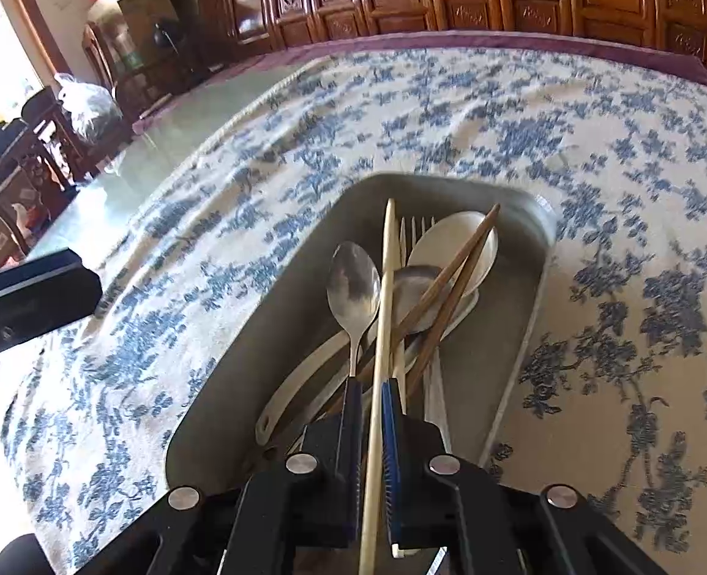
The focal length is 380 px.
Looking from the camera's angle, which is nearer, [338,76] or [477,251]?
[477,251]

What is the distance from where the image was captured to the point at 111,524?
0.569ft

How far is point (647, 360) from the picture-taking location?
0.153 meters

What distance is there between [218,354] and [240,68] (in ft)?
4.942

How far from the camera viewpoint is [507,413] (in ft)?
0.541

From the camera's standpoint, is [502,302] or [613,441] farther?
[502,302]

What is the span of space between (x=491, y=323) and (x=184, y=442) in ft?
0.549

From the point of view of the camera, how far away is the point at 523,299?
0.654ft

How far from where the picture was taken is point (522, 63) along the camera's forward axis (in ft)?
1.382

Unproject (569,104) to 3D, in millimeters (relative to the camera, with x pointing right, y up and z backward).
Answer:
(232, 202, -327)

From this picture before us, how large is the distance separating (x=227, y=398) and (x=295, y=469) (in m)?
0.106

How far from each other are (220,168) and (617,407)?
454 millimetres

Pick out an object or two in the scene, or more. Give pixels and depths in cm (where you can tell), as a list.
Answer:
- fork [403,242]: 22.4 cm
- white ladle [453,244]: 20.3 cm
- metal tray [525,307]
- pale chopstick [384,313]: 17.1 cm
- steel spoon [353,288]: 18.8 cm

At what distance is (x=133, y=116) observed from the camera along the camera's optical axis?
1350 mm

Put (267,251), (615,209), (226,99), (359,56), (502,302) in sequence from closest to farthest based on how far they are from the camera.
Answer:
(502,302), (615,209), (267,251), (359,56), (226,99)

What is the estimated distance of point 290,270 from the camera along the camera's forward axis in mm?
192

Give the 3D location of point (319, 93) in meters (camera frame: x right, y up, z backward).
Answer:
(-0.052, 0.283, -0.500)

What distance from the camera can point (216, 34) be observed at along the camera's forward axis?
1463mm
